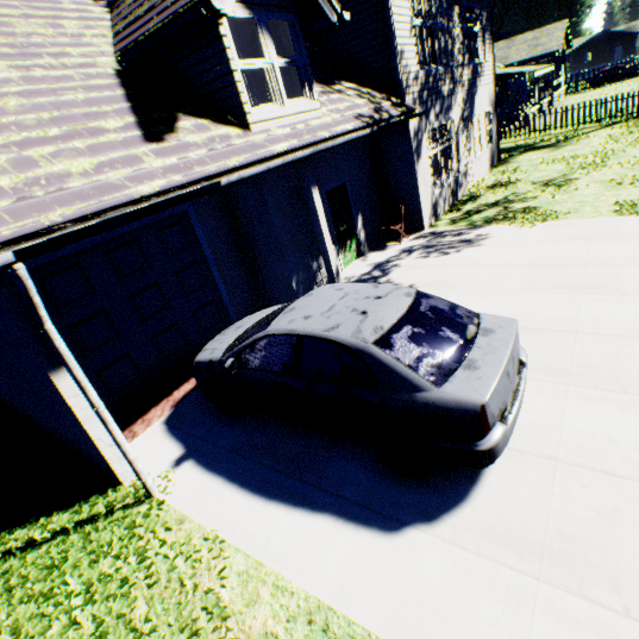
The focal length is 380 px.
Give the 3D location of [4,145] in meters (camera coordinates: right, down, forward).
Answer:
(-3.48, -1.93, 4.22)

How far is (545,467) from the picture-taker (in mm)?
3923

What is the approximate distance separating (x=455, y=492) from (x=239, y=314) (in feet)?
21.5

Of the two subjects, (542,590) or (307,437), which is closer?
(542,590)

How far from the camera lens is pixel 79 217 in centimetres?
394

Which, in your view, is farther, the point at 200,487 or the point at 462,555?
the point at 200,487

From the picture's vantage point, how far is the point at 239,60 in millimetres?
6268

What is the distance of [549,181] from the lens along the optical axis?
42.7 feet

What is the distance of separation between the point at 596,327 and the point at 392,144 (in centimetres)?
770

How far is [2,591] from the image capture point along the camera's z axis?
14.3 feet

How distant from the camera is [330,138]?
7199 mm

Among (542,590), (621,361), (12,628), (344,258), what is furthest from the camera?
(344,258)

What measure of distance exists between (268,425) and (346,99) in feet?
24.7

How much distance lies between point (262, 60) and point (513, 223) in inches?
299

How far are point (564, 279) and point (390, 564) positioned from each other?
19.9 feet

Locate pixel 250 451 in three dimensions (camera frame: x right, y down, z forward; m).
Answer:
(-0.93, 1.79, 5.29)

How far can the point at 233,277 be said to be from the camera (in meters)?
9.06

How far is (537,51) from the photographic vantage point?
31.6 m

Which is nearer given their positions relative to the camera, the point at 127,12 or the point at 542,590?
the point at 542,590

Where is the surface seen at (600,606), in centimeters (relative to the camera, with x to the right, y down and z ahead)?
(209, 212, 287)

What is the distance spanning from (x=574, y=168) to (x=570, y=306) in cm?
1064

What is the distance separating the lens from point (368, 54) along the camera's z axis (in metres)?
9.96

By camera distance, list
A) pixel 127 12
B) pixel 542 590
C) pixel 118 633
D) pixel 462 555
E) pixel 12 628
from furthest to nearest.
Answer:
1. pixel 127 12
2. pixel 12 628
3. pixel 118 633
4. pixel 462 555
5. pixel 542 590
